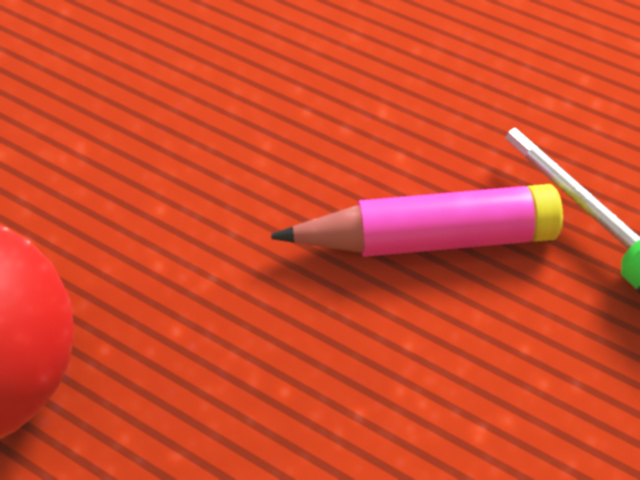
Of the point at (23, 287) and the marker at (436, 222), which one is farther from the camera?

The marker at (436, 222)

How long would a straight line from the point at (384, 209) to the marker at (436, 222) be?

17 millimeters

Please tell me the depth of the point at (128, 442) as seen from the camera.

241 millimeters

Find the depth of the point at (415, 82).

313 millimeters

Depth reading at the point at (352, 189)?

287 millimeters

